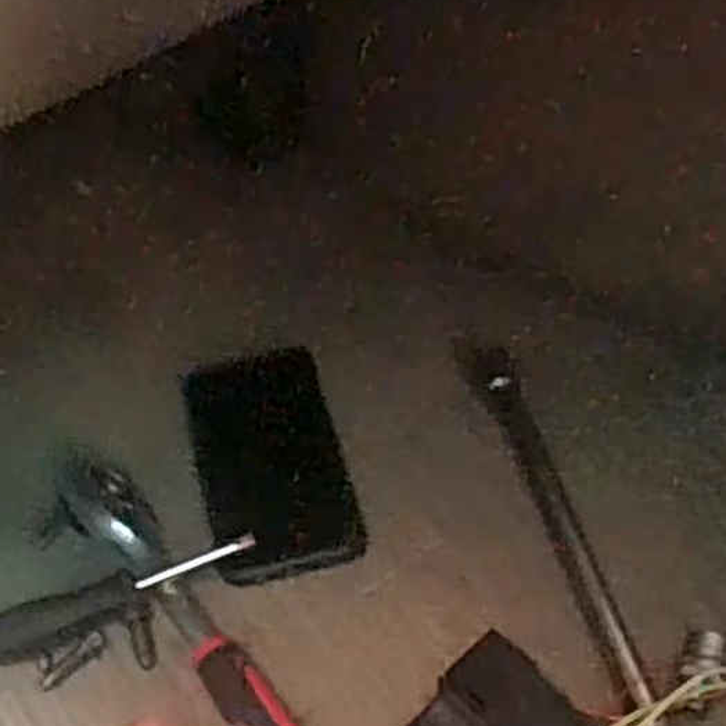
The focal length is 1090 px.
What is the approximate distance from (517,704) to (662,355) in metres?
0.222

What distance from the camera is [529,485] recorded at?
575 millimetres

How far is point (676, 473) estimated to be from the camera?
583 mm

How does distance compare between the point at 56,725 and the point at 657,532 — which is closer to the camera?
the point at 56,725

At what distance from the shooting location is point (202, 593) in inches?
21.93

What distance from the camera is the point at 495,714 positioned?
1.541 feet

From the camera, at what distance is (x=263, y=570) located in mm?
569

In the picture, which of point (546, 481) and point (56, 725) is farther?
point (546, 481)

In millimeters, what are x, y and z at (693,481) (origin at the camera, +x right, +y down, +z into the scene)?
(173, 63, 579)

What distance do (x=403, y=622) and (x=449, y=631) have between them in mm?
24

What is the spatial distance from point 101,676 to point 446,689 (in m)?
0.179

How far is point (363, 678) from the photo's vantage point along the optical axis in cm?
52.6

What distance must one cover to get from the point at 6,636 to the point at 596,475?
12.63 inches

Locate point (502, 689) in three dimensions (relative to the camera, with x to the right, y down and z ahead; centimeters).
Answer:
(6.2, 14.4, 47.4)

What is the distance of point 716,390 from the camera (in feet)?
1.925

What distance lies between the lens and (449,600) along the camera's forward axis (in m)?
0.545

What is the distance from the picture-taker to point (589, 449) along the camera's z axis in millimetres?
599

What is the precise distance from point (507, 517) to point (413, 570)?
0.056 metres

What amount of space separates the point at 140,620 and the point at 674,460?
292 mm

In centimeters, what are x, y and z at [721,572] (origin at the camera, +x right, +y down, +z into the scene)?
(18.3, 10.8, 56.1)

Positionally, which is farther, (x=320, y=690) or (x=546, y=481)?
(x=546, y=481)
